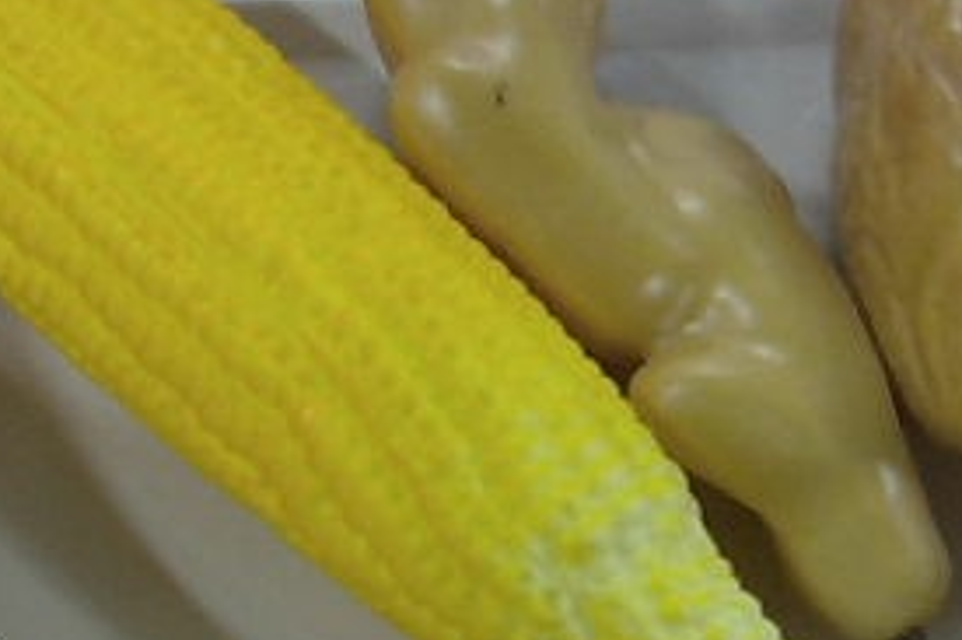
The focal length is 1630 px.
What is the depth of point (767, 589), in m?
0.19
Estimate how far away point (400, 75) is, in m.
0.19
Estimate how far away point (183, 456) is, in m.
0.20
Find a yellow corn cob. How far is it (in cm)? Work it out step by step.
Location: (120, 155)
Endpoints: (141, 412), (380, 148)
Span in the image = sqrt((380 - 141)^2 + (412 - 148)^2) = 356 px
Actual span ≈ 4.0 cm
Depth = focal length * actual span / span in the image = 1630 * 4.0 / 356 = 18.3 cm
